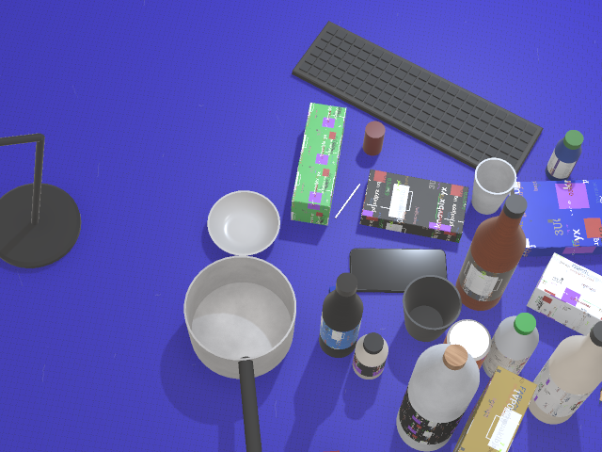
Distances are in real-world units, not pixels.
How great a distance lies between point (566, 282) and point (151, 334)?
655 millimetres

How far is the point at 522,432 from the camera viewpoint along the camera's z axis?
5.398 ft

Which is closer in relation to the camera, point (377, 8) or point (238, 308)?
point (238, 308)

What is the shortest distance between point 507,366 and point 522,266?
0.711ft

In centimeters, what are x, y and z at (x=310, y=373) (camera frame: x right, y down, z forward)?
(1.5, 23.0, 167.9)

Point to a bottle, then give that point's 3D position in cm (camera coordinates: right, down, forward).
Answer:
(437, 396), at (18.0, 22.4, 141.4)

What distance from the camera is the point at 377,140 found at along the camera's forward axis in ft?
5.94

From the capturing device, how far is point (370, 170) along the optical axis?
1802mm

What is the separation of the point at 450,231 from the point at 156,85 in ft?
1.91

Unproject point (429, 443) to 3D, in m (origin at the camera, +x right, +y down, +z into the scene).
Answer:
(0.190, 0.322, 1.589)

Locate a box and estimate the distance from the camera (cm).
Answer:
(415, 205), 177.5 cm

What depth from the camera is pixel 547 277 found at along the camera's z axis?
5.505 feet

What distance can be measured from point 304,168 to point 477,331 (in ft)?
1.31

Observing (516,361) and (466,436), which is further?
(516,361)

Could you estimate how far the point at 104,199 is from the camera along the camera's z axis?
1805 mm

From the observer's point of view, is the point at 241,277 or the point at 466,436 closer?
the point at 466,436

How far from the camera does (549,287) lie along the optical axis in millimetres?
1670

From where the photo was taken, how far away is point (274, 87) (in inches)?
75.29

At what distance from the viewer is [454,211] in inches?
69.76
